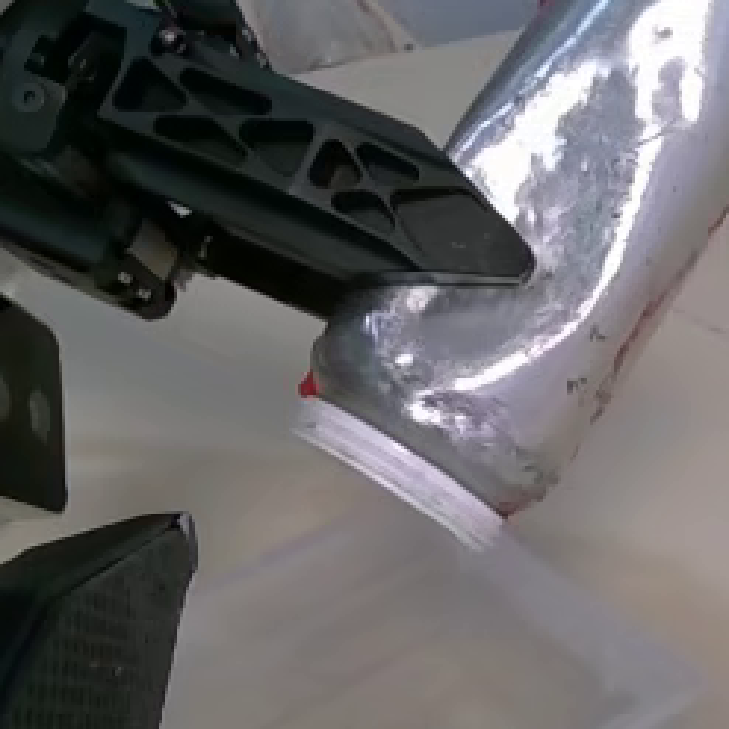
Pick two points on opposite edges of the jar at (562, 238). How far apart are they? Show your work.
Real size ≈ 4.2 cm
Edge pixels: (466, 175), (666, 306)
Size in pixels = √((666 − 466)² + (306 − 175)²) = 239 px
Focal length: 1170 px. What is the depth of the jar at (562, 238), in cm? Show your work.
Distance = focal length × real size ÷ size in pixels = 1170 × 4.2 ÷ 239 = 20.6 cm
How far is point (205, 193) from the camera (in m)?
0.200
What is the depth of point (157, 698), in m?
0.094
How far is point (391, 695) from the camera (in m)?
0.308
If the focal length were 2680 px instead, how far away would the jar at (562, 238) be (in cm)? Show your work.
Distance = focal length × real size ÷ size in pixels = 2680 × 4.2 ÷ 239 = 47.1 cm
